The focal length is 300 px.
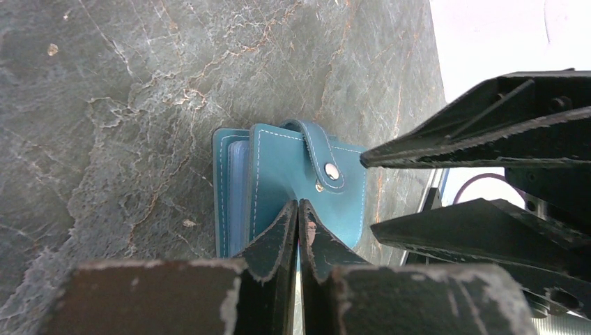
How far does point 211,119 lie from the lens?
136 mm

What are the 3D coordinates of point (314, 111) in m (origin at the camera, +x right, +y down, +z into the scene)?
(0.010, -0.038, 0.201)

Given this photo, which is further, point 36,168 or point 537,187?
point 537,187

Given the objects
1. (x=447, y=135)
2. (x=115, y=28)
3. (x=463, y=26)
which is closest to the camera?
(x=115, y=28)

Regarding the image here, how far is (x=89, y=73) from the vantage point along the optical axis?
0.321 ft

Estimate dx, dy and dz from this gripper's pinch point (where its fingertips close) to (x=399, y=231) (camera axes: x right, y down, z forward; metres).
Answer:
(0.053, 0.014, 0.005)

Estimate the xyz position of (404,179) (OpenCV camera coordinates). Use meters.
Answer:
(0.119, 0.012, 0.343)

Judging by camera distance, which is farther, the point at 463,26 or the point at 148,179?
the point at 463,26

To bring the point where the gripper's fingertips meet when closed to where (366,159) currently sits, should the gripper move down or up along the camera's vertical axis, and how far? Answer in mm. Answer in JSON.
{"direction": "up", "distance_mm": 23}

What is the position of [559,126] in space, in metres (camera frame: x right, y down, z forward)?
(0.086, -0.014, 0.098)

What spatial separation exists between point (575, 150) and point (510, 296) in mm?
98

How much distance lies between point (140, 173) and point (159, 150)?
11 mm

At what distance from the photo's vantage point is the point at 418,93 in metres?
0.385

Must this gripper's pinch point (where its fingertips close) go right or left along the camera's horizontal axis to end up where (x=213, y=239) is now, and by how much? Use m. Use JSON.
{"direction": "left", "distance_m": 0.038}

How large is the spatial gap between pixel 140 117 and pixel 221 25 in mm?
61

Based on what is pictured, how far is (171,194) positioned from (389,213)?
0.777 feet

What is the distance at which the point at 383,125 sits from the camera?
29.5 centimetres

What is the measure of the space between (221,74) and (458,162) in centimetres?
11.0

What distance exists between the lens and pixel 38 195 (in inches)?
3.46

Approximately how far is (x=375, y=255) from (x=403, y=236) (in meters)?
0.141

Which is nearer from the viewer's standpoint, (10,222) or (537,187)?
(10,222)

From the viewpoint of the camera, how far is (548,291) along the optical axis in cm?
11.8

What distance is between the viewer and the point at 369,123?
268 millimetres

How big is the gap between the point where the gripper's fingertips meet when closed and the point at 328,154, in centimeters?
3.6

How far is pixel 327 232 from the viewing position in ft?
0.330

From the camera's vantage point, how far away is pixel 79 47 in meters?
0.096

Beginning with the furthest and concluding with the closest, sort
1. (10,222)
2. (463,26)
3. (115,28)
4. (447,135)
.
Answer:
1. (463,26)
2. (447,135)
3. (115,28)
4. (10,222)
